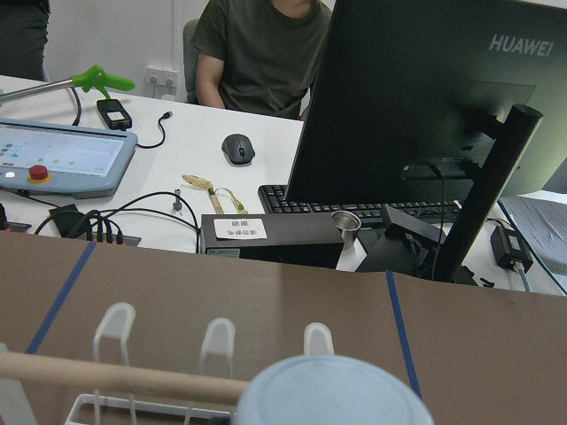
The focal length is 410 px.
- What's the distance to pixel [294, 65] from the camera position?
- Approximately 53.4 inches.
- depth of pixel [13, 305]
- Its depth is about 17.3 inches.
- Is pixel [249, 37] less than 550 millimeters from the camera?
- no
